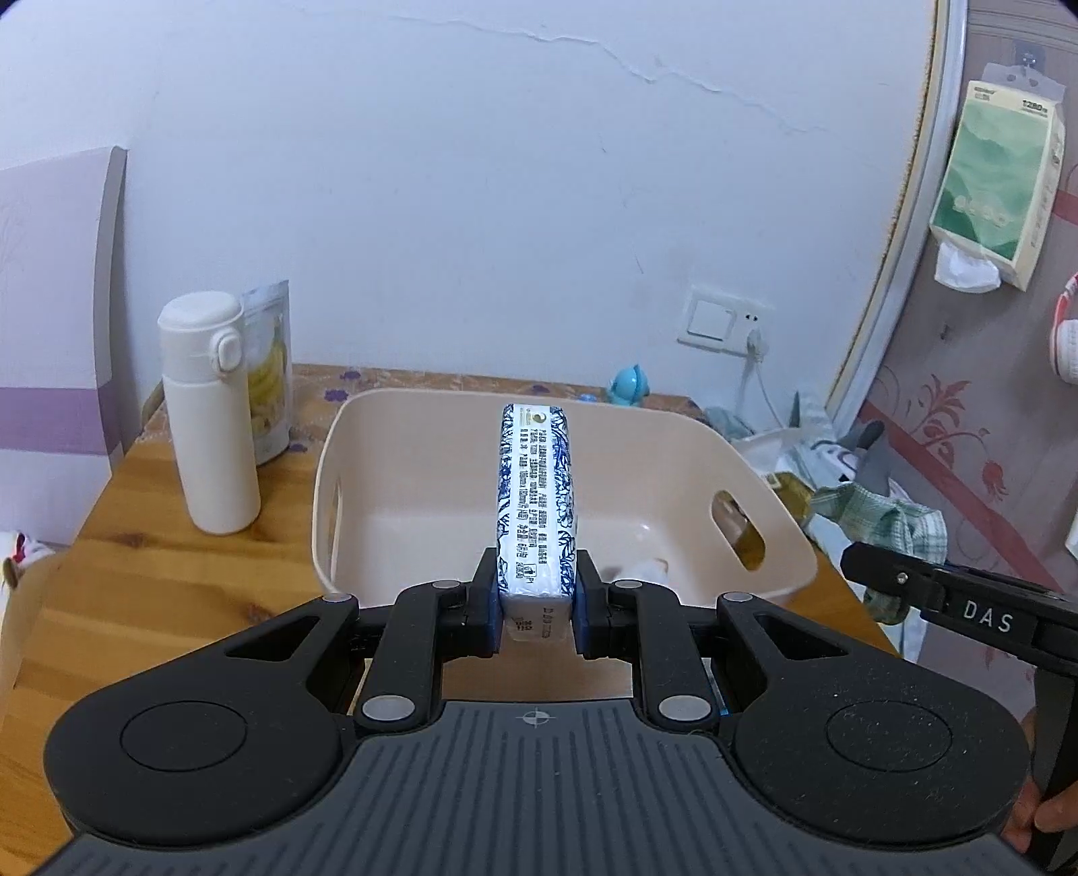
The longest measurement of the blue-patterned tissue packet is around 2.7 in.
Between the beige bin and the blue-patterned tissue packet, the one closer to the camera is the blue-patterned tissue packet.
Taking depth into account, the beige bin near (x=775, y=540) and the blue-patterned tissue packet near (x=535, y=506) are 10.1 in apart.
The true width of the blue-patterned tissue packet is 0.8 in.
